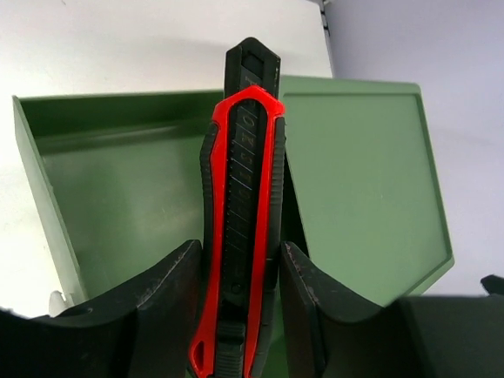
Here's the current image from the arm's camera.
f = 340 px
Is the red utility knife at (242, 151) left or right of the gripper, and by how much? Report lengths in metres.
0.002 metres right
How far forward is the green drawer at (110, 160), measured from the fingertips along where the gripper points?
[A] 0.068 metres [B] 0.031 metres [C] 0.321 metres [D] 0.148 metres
[A]
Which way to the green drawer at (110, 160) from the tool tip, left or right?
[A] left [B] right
[A]
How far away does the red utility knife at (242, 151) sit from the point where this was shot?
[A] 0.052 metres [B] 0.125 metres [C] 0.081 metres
[B]
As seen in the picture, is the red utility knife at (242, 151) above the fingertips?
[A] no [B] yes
[B]
